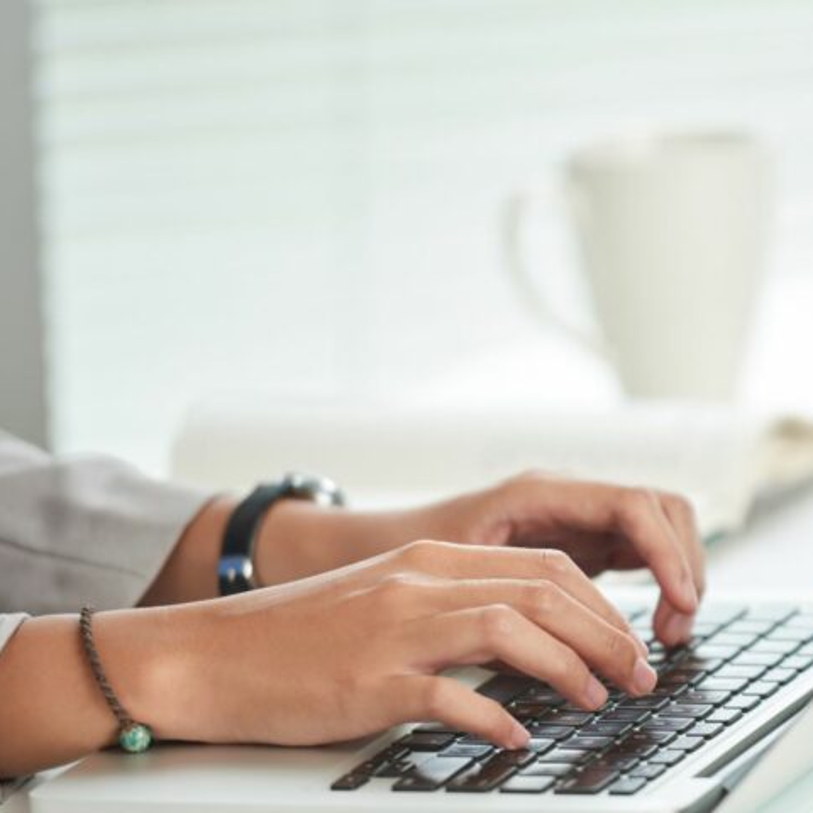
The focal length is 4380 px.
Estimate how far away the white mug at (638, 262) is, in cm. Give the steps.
Edge pixels: (638, 136), (638, 401)
Real span ~ 14.5 cm
Span in the image = 401 - 136 = 265 px
Distance from the camera = focal length * real span / span in the image = 4380 * 14.5 / 265 = 239.7 cm
